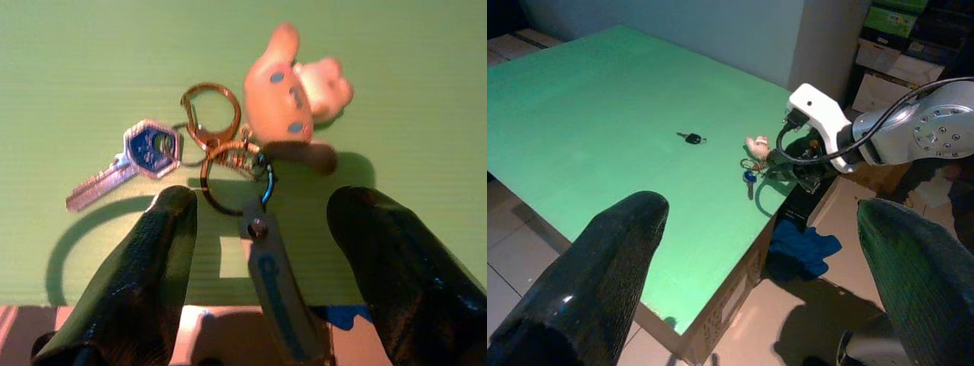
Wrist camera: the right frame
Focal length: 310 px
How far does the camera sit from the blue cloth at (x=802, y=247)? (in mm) 928 mm
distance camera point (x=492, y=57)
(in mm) 817 mm
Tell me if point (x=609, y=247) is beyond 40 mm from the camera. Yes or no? yes
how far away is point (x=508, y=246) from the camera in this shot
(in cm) 90.4 cm
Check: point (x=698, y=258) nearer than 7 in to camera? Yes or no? no
